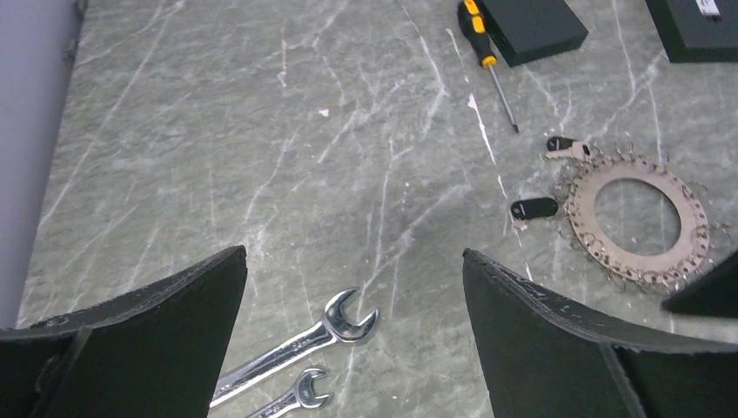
From the look of it, the surface at (23, 80) is 450 mm from the camera.
As the crow flies, the surface at (132, 254) to the surface at (264, 75) is 262 mm.
Of the surface at (214, 318) and the surface at (361, 239), the more distant from the viewpoint is the surface at (361, 239).
Depth-wise, of the surface at (677, 177) and the surface at (264, 75), the nearer is the surface at (677, 177).
